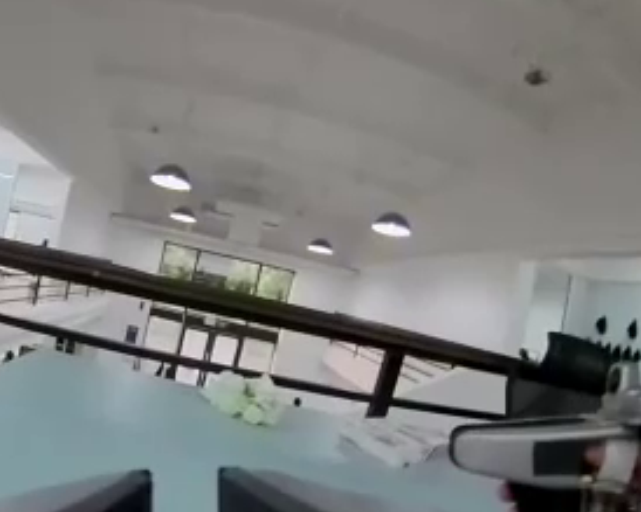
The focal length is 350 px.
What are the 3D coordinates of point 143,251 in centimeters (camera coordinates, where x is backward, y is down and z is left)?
(-605.6, -14.5, 327.8)

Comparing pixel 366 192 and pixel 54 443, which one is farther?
pixel 366 192

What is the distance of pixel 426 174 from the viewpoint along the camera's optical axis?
5211mm

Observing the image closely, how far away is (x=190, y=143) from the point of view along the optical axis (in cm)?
492.4

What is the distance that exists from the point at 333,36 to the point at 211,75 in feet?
4.65

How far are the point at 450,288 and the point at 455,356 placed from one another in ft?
13.55

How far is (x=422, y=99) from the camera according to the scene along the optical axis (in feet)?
12.66

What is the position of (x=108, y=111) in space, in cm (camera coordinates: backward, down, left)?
(-406.3, -210.0, 272.5)

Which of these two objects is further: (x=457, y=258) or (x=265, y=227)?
(x=265, y=227)

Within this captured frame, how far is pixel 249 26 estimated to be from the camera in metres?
3.04

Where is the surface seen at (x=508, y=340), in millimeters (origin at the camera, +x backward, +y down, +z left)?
(-4026, 893, -2185)

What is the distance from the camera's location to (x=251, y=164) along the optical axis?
548.9 cm

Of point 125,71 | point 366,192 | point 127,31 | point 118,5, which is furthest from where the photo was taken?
point 366,192

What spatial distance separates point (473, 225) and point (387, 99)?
1.99 metres

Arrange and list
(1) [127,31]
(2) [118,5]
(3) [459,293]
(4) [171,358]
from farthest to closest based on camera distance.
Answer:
(3) [459,293] > (1) [127,31] > (2) [118,5] > (4) [171,358]

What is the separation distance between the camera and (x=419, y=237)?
5.78 meters

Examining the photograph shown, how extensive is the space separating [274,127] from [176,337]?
450.7 centimetres

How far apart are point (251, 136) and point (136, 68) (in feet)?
5.87

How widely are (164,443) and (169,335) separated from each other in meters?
6.70

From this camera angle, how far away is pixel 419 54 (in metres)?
3.28

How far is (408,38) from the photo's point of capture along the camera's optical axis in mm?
3105

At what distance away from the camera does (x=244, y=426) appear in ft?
2.12
